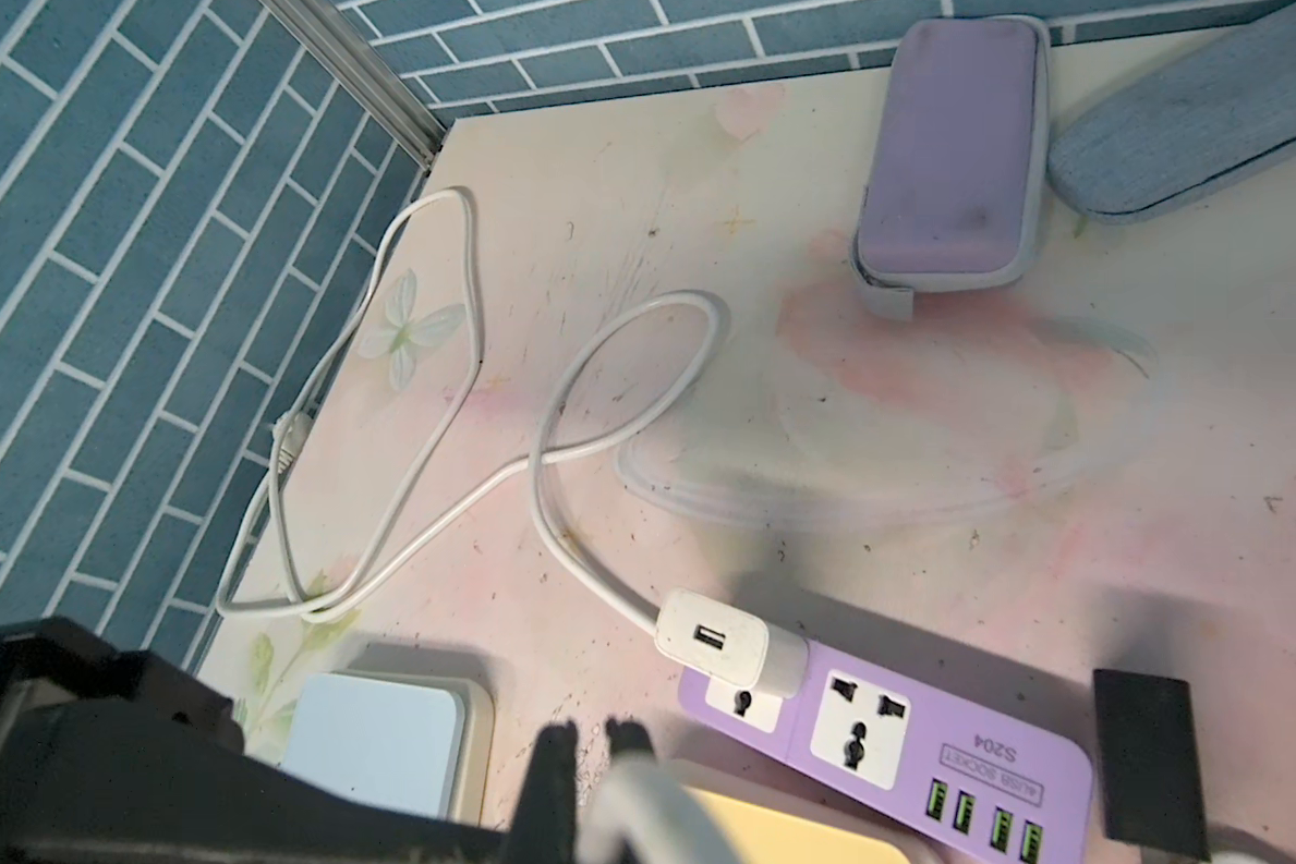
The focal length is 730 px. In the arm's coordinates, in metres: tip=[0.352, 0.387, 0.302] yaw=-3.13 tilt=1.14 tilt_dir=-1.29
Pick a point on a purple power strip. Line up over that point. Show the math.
Purple power strip: pixel (983, 780)
Spot straight below the gripper: (916, 842)
Error right in the picture ≈ 0.029 m
Error up in the picture ≈ 0.018 m
Picture right, in the arm's axes = (cos(yaw), sin(yaw)) = (cos(-3.13), sin(-3.13)) = (-1.000, -0.012)
Picture up, in the arm's axes = (-sin(yaw), cos(yaw)) = (0.012, -1.000)
Move = error right × picture right + error up × picture up = 0.029 × (-1.000, -0.012) + 0.018 × (0.012, -1.000) = (-0.029, -0.018) m
New position = tip + move = (0.352, 0.387) + (-0.029, -0.018) = (0.323, 0.369) m
Length of the move = √((-0.029)² + (-0.018)²) = 0.034 m
Lined up before the move (within 0.02 m)? 0.034 ≥ 0.02, so no
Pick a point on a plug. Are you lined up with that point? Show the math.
Plug: pixel (729, 644)
Spot straight below the gripper: (916, 842)
Error right in the picture ≈ -0.044 m
Error up in the picture ≈ 0.060 m
Picture right, in the arm's axes = (cos(yaw), sin(yaw)) = (cos(-3.13), sin(-3.13)) = (-1.000, -0.012)
Picture up, in the arm's axes = (-sin(yaw), cos(yaw)) = (0.012, -1.000)
Move = error right × picture right + error up × picture up = -0.044 × (-1.000, -0.012) + 0.060 × (0.012, -1.000) = (0.045, -0.059) m
New position = tip + move = (0.352, 0.387) + (0.045, -0.059) = (0.397, 0.328) m
Length of the move = √(0.045² + (-0.059)²) = 0.074 m
Lined up (within 0.02 m)? 0.074 ≥ 0.02, so no
